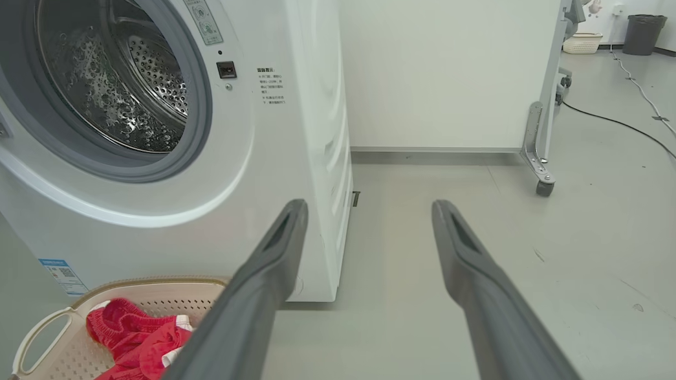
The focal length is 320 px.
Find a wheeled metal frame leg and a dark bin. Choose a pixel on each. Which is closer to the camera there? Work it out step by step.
Wheeled metal frame leg: pixel (536, 108), depth ≈ 93.0 cm
Dark bin: pixel (645, 24), depth ≈ 226.0 cm
Compare the depths: 93.0 < 226.0
Answer: wheeled metal frame leg
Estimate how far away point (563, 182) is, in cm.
96.3
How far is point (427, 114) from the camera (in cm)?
98.8
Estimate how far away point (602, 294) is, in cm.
61.4
